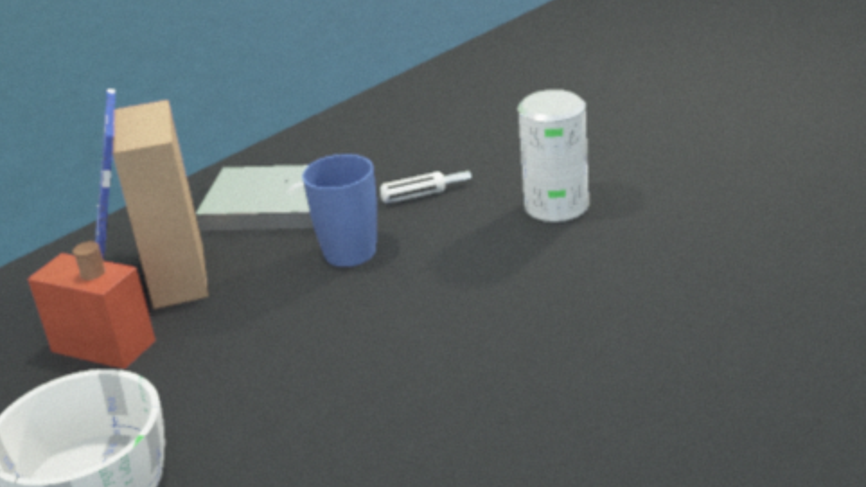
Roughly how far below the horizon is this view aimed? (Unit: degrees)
32 degrees

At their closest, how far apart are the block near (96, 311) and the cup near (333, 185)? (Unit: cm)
17.0 centimetres

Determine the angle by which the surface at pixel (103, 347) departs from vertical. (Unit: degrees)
0 degrees

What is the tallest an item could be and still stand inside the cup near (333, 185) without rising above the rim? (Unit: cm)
8.9 centimetres

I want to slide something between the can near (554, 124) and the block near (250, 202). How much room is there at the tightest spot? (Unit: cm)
19.6 centimetres

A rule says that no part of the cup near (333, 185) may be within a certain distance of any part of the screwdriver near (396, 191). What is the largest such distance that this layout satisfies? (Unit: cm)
6.0 centimetres

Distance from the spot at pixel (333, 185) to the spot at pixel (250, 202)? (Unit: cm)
11.7 centimetres

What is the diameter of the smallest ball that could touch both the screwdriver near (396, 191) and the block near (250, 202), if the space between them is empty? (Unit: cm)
4.1 centimetres

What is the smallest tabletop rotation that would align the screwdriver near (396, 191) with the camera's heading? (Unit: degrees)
78 degrees

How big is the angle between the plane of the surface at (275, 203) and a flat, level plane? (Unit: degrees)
2 degrees

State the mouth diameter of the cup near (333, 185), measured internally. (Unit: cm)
6.4 centimetres

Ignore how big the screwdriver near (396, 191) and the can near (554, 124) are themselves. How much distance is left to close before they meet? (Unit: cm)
7.4 centimetres

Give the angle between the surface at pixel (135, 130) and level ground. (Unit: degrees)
0 degrees

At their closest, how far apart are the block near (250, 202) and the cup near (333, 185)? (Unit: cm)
2.6 centimetres

